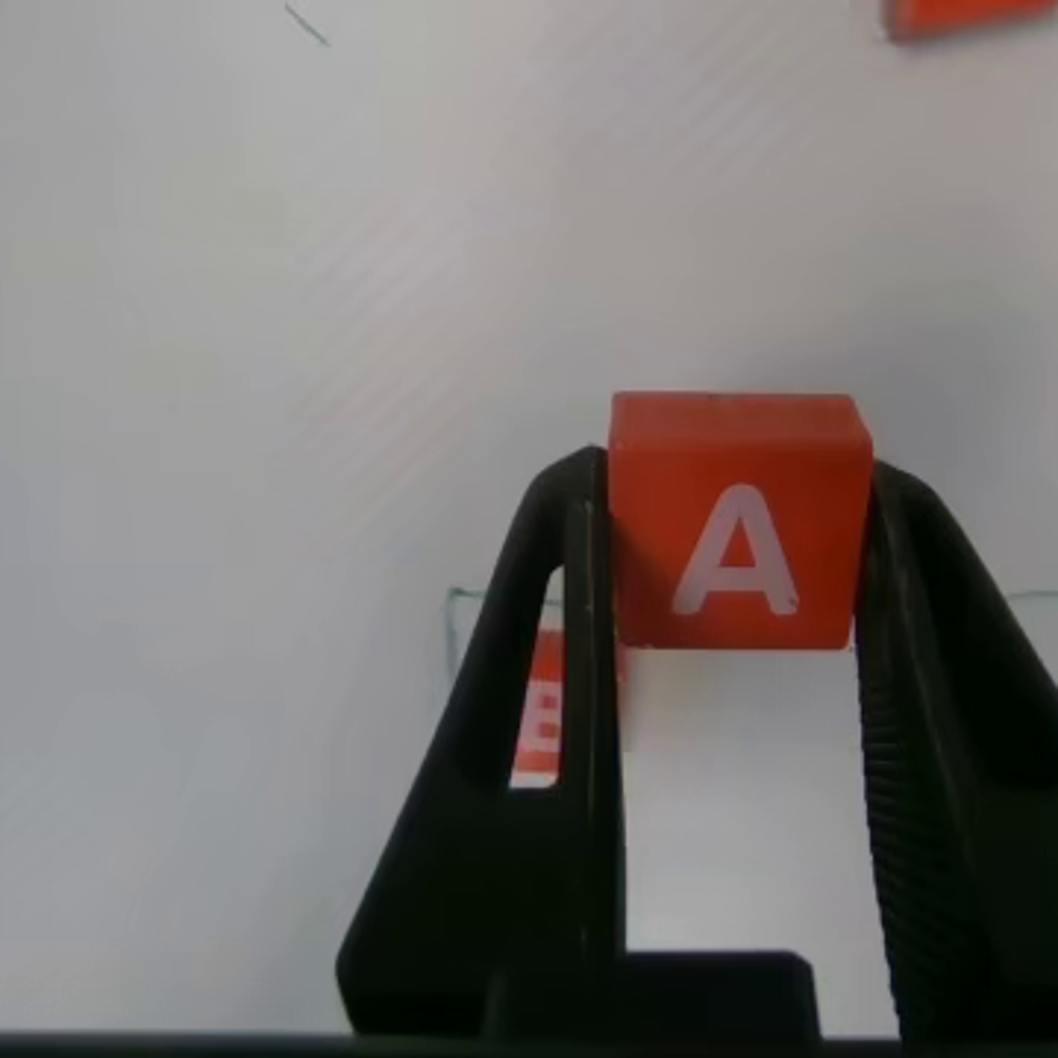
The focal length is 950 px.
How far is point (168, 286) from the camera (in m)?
0.191
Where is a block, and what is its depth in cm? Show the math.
Pixel: (736, 465)
Endpoints: (612, 521), (865, 521)
Apparent size = 865 - 612 = 253 px
Actual size ≈ 2.9 cm
Distance from the camera = focal length * actual size / apparent size = 950 * 2.9 / 253 = 10.9 cm
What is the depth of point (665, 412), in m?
0.114
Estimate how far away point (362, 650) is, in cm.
21.9
